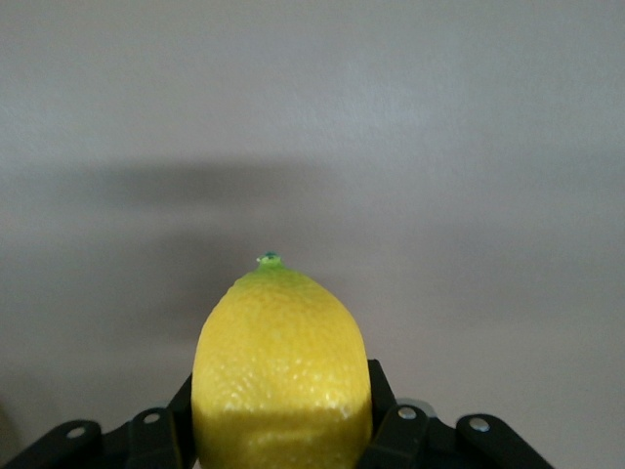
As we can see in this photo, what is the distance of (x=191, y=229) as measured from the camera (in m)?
0.281

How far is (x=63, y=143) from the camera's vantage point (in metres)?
0.263

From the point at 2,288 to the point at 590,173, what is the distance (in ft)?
1.491

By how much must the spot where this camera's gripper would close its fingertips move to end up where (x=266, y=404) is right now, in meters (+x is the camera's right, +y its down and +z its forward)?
(-0.003, -0.012, -0.057)

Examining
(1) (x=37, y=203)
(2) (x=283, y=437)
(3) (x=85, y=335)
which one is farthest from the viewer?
(3) (x=85, y=335)

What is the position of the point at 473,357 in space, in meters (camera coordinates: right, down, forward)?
(0.132, 0.101, 0.314)

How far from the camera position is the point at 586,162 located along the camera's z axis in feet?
0.918

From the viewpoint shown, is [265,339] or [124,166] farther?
[124,166]

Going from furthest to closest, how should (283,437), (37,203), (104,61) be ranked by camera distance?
1. (37,203)
2. (104,61)
3. (283,437)

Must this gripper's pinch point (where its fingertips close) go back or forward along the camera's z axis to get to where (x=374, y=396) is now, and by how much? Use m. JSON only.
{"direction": "back", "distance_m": 0.039}

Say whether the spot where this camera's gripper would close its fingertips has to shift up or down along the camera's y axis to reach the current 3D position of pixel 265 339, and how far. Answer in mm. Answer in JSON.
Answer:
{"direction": "up", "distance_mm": 28}

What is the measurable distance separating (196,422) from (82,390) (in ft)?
0.846

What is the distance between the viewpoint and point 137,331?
11.73 inches

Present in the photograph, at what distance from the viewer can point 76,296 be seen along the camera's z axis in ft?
0.950

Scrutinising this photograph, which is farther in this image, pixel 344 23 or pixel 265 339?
pixel 344 23

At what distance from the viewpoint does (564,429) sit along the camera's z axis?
33.4 centimetres

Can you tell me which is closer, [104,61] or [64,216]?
[104,61]

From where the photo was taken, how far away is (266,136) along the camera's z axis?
0.878ft

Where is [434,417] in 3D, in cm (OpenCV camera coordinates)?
(3.7, 5.6, 11.7)

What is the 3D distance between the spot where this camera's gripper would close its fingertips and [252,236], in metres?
0.138

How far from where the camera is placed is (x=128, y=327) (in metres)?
0.297

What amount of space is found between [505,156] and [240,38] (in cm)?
20.6

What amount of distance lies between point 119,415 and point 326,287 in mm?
207

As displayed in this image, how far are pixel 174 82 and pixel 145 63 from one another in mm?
22

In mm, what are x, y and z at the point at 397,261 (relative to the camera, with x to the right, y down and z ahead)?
(64, 20, 293)

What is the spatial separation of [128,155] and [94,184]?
0.109 feet

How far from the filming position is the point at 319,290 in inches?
5.48
